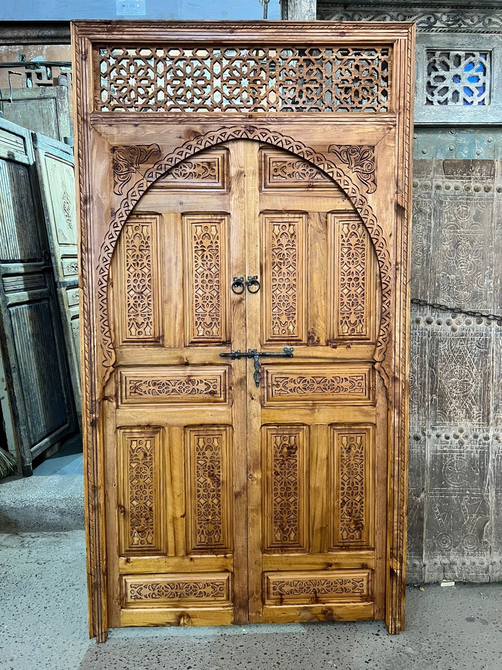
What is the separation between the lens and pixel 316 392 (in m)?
2.36

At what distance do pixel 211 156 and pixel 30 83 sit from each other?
4125 millimetres

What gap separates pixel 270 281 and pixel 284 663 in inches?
60.8

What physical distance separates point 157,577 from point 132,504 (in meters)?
0.33

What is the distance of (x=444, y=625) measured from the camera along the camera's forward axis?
2453 millimetres

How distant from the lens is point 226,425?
93.4 inches

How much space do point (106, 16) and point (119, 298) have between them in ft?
10.6

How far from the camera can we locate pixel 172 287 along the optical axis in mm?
2309

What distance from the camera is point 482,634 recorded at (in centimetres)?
239

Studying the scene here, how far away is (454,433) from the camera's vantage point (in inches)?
108

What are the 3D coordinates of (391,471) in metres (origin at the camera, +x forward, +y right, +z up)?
(2.37, 0.60, -0.58)

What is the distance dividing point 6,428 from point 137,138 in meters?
2.71

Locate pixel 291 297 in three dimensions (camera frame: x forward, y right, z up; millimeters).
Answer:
(2332, 171, 157)

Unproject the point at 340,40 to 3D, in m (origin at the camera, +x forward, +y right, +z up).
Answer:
(2.20, 0.36, 1.18)

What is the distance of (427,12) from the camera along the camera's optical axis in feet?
8.54

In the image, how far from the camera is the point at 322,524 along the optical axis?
240 centimetres

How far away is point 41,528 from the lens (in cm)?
341

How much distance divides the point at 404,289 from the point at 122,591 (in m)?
1.77
